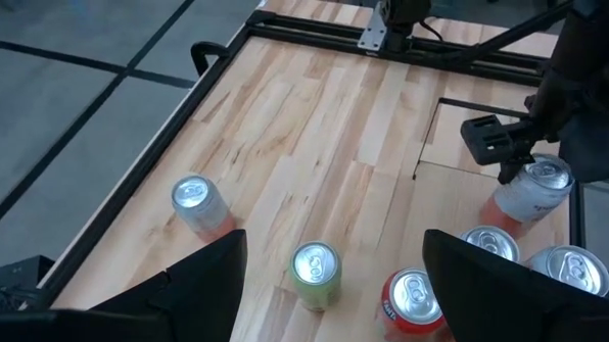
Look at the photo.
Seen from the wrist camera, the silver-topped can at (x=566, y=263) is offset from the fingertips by two hundred fifty-three millimetres to the right.
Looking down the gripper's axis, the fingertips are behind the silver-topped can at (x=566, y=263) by one hundred eighty-eight millimetres.
